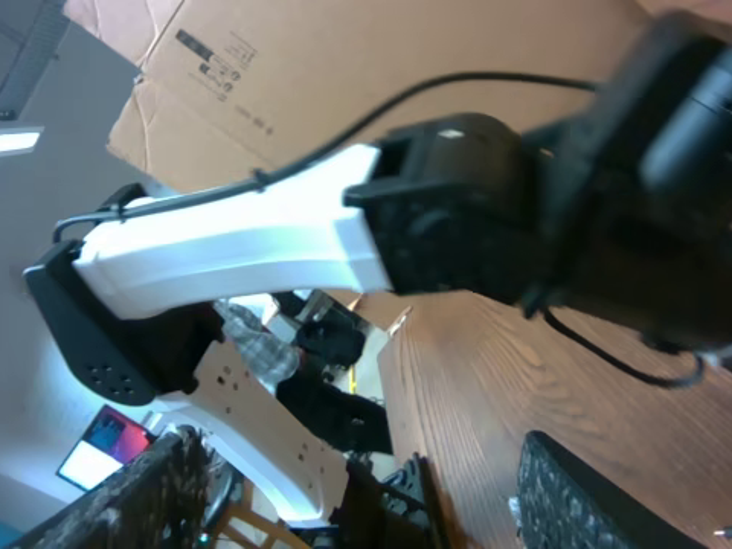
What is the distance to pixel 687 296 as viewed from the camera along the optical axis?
0.201m

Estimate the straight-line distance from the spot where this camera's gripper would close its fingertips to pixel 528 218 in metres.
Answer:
0.123

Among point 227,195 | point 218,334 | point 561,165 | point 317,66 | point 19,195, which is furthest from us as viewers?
point 19,195

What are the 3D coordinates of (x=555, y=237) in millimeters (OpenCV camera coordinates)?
(72, -14, 186)

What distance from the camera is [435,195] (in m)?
0.187

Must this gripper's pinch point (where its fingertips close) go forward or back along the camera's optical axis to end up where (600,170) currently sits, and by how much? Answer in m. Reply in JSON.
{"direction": "forward", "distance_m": 0.081}

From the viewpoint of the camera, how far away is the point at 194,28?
2.811ft

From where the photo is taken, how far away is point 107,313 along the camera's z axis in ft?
0.958

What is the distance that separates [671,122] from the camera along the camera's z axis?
16.4cm

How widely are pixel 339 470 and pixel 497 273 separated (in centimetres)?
33.3

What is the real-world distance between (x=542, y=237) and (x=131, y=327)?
0.802ft

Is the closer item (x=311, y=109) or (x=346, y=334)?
(x=311, y=109)

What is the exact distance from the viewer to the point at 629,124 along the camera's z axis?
167 millimetres

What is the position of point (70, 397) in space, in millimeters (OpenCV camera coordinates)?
(-2293, 954, 3859)

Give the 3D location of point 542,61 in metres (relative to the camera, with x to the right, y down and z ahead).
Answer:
(0.328, -0.396, 0.912)

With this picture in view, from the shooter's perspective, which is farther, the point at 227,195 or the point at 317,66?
the point at 317,66

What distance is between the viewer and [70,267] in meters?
0.273

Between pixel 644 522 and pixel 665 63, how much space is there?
148 millimetres

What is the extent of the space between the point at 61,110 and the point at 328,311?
2332 millimetres

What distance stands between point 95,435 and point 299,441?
2.837m

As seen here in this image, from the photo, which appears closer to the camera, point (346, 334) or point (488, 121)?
point (488, 121)

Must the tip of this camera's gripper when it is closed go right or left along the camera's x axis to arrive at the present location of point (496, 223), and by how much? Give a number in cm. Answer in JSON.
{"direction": "right", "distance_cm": 4.8}

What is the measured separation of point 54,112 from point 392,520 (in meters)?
3.918

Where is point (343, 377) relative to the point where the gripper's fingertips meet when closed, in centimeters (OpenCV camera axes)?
(-16.1, 71.8, 354.3)

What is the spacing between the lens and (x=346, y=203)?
0.206m

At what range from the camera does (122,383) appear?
0.327m

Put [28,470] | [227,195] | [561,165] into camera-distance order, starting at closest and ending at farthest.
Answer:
1. [561,165]
2. [227,195]
3. [28,470]
